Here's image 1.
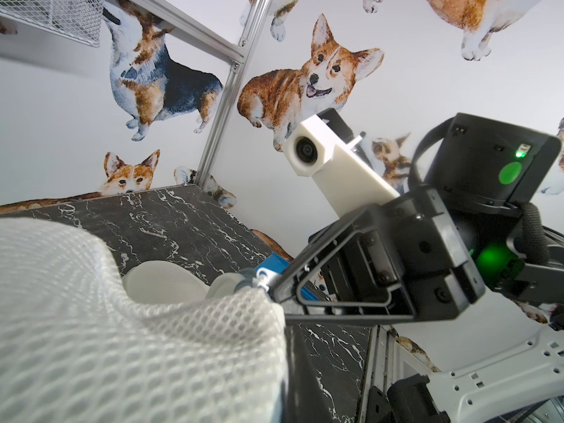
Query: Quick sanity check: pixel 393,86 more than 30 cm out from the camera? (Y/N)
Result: Y
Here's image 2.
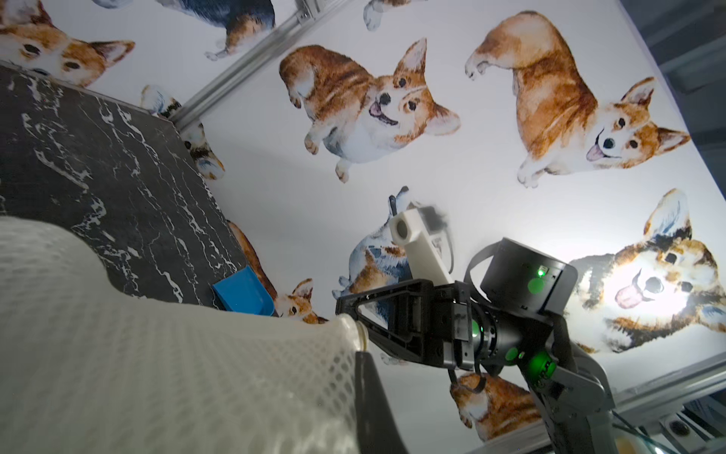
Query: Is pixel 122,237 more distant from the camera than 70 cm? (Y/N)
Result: N
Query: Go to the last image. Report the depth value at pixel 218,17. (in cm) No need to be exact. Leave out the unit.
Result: 48
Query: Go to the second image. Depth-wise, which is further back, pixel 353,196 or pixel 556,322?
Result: pixel 353,196
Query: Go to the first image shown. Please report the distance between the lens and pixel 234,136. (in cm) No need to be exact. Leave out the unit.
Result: 81
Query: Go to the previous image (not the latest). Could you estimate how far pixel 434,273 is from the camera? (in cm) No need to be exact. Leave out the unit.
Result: 14
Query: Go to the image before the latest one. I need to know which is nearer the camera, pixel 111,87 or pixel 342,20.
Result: pixel 111,87
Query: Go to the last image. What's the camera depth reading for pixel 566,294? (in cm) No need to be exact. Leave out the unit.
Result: 28
